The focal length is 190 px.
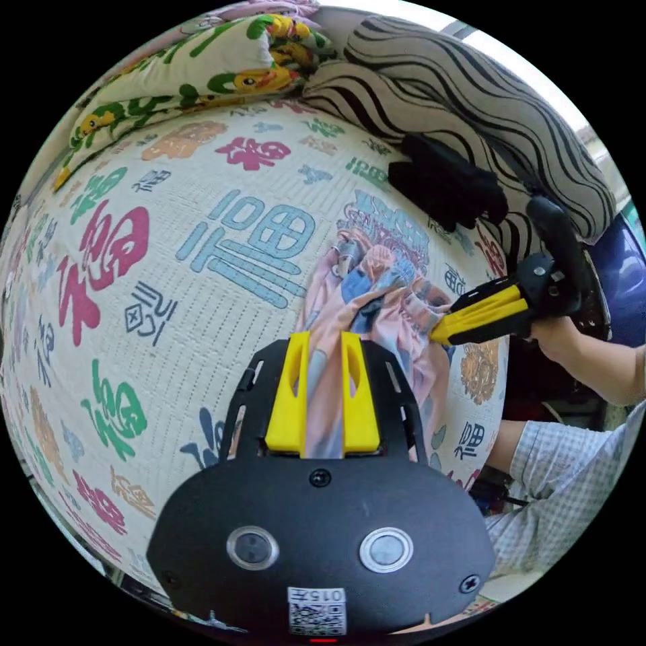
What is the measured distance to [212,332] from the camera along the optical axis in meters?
0.20

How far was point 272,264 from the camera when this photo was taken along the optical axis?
0.23 m

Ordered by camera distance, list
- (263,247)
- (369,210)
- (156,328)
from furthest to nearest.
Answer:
(369,210)
(263,247)
(156,328)

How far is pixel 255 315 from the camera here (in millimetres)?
217

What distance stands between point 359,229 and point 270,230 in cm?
14.8

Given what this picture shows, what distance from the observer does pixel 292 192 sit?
26.7 cm

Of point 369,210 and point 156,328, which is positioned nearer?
point 156,328

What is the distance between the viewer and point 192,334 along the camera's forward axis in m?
0.19

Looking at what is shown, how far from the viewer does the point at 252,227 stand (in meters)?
0.23

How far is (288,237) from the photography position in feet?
0.81

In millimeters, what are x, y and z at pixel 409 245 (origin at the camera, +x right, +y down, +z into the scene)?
(165, -163, 326)

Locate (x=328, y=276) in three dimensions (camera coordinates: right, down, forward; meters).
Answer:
(0.005, -0.069, 0.244)

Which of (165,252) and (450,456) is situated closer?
(165,252)

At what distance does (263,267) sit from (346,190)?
0.778 feet

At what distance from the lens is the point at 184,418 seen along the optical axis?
0.17m

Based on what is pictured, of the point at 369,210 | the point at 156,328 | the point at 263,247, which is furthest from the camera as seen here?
the point at 369,210

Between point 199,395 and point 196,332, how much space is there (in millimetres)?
72

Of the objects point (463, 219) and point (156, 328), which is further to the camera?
point (463, 219)

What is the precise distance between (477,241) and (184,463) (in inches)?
34.18

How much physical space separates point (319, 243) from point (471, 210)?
16.05 inches

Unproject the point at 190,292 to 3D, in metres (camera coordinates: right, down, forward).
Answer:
(-0.166, -0.045, 0.195)

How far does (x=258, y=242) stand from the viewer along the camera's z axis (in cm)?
23.3

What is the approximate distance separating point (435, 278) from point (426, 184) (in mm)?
236
